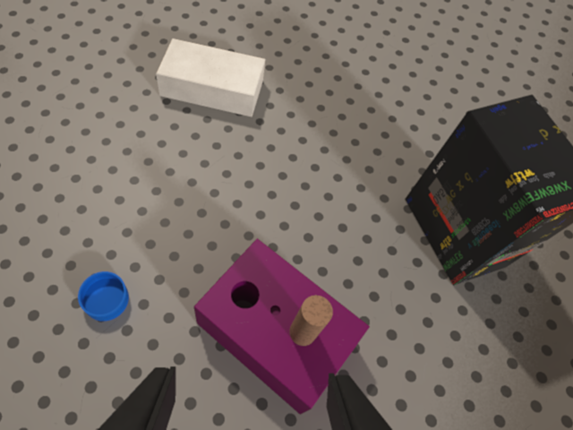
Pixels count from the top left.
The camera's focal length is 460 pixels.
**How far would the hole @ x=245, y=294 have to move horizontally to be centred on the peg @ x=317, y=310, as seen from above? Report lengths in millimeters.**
46 mm.

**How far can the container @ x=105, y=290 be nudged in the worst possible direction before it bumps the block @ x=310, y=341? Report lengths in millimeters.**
55 mm.

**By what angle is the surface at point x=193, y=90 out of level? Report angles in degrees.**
90°.

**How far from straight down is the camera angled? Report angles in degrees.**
29°.

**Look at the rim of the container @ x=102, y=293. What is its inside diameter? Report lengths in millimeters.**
32 mm.

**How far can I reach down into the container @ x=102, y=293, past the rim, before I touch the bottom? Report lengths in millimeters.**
11 mm.

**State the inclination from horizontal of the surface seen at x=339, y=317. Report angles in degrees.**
0°.

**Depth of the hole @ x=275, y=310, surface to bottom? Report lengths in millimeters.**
4 mm.

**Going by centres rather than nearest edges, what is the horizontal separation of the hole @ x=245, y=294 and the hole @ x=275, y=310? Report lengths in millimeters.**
23 mm.

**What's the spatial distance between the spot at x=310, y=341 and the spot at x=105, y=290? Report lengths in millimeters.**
164 mm.

